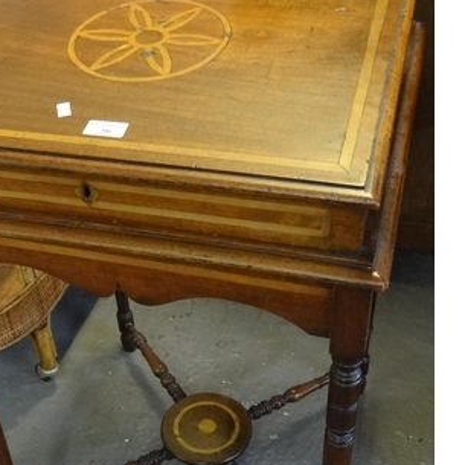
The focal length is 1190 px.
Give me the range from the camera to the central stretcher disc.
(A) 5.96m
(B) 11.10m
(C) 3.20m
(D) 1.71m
D
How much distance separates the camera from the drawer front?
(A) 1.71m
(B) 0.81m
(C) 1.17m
C
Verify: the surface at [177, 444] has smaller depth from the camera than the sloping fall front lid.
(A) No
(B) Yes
A
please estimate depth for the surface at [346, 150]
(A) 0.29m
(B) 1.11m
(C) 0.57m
B
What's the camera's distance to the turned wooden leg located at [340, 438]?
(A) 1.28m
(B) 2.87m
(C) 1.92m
A
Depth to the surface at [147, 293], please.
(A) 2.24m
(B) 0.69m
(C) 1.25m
C
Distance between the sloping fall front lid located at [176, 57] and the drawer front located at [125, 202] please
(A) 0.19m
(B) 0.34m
A
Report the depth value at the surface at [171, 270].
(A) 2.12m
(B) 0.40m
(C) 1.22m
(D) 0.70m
C
